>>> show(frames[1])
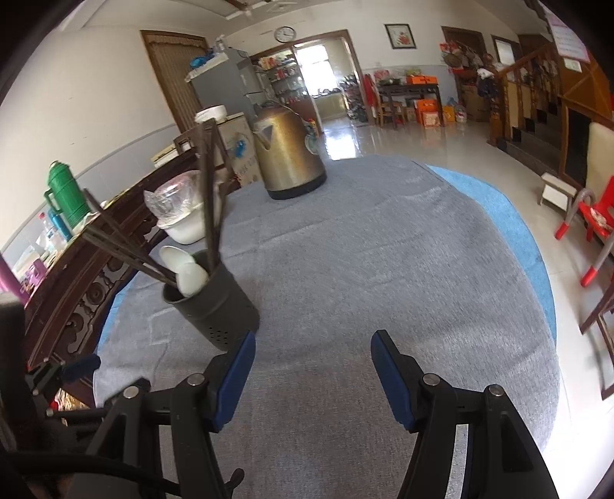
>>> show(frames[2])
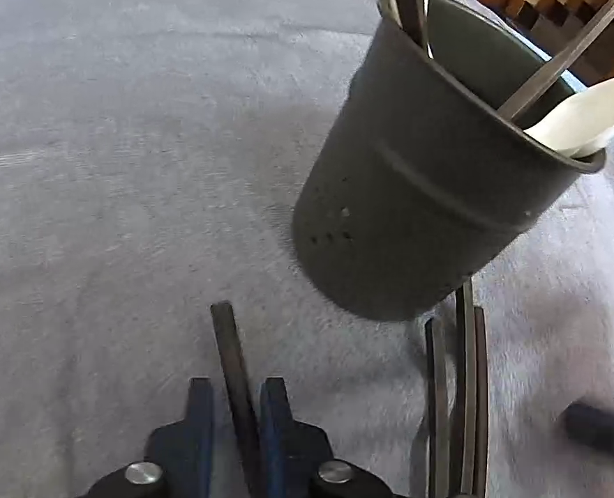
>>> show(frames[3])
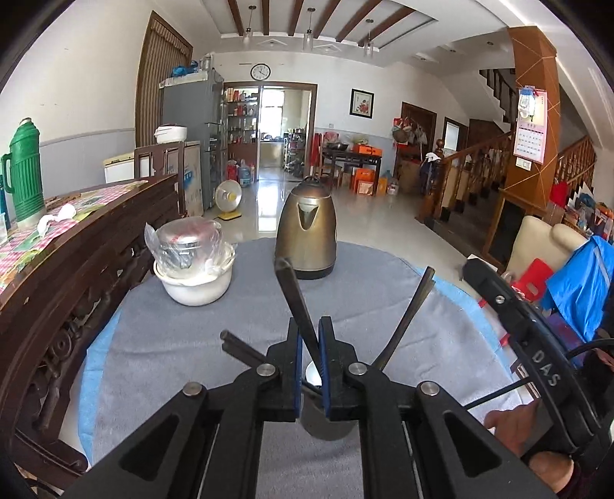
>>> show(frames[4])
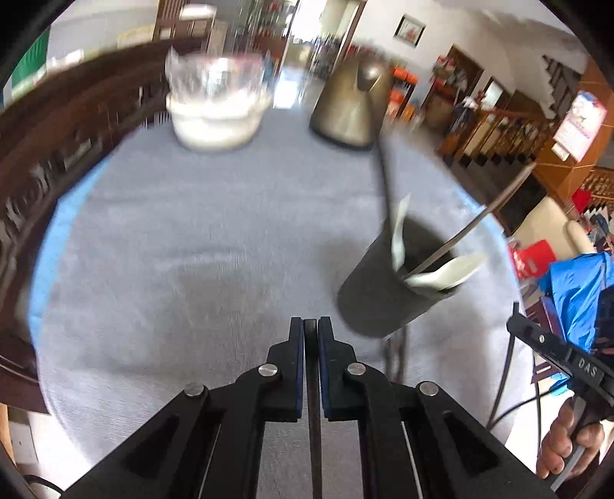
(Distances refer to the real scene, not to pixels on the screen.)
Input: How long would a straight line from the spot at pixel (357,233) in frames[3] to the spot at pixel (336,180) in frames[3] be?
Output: roughly 88.1 in
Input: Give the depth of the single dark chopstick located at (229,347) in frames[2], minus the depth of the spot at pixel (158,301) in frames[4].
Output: -2.0 in
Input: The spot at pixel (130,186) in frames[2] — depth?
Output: roughly 6.2 in
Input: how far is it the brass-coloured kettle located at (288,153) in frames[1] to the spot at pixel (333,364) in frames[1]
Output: roughly 16.8 in
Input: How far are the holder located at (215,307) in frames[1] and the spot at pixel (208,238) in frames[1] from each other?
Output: roughly 2.7 in
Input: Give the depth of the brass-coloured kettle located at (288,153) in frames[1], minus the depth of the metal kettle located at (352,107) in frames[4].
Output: 3.6 in
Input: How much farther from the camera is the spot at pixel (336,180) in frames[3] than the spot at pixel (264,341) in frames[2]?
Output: 161.9 in
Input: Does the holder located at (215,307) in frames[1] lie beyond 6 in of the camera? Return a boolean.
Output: true
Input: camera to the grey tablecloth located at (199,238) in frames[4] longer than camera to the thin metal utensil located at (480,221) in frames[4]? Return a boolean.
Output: true
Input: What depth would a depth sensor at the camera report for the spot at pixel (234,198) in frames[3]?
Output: roughly 96.5 in
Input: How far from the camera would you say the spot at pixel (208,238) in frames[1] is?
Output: roughly 7.8 in
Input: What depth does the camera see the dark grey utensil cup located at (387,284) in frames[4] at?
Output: roughly 6.6 in
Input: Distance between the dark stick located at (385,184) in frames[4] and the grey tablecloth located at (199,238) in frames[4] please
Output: roughly 13.2 in
